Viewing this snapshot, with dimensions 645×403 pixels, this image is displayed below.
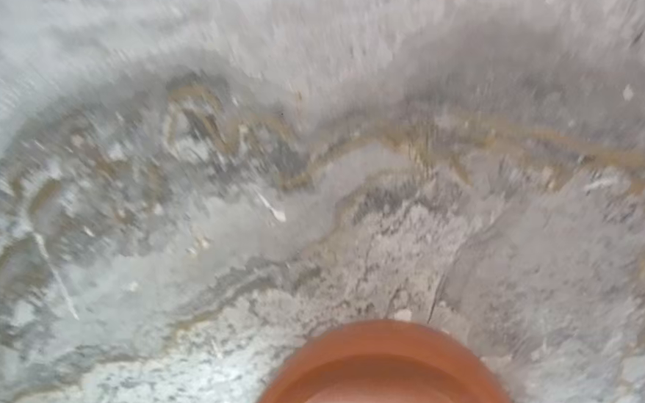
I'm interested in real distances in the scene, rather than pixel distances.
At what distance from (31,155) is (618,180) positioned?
17.5cm

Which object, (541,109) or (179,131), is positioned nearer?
(541,109)

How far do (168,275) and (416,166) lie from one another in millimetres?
81

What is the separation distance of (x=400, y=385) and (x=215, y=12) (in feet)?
0.370

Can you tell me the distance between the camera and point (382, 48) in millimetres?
145

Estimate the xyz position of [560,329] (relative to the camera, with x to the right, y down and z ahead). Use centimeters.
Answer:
(6.9, 3.5, 13.2)

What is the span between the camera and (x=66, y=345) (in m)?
0.161

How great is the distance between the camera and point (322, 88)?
148 millimetres

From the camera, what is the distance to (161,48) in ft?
0.519

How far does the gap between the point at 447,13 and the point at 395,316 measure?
8.3 centimetres

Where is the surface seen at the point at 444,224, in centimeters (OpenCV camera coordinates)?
(3.6, 0.7, 14.0)

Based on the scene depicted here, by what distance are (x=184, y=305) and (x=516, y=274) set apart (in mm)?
100

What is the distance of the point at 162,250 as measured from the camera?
0.512 feet

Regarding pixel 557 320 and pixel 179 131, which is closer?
pixel 557 320

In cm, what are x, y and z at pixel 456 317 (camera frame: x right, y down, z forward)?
(4.0, 3.2, 13.8)

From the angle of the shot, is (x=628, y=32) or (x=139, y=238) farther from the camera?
(x=139, y=238)

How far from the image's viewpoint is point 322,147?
0.483 ft

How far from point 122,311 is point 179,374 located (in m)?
0.025

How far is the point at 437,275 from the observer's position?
140 mm

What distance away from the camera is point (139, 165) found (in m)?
0.158

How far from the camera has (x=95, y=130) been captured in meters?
0.162
